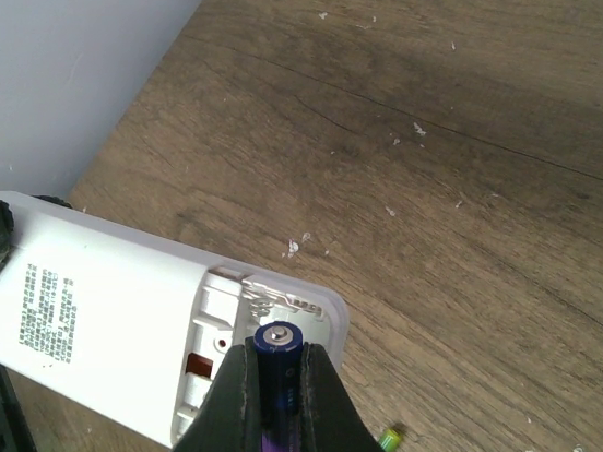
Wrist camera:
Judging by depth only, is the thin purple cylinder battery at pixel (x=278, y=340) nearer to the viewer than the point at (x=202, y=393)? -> Yes.
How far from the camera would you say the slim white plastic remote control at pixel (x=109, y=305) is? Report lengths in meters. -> 0.11 m.
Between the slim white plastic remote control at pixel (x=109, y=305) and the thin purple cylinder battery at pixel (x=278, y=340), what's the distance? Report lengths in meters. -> 0.05 m.
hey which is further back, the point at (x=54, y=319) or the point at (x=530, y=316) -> The point at (x=530, y=316).
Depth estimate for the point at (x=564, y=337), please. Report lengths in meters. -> 0.25 m.
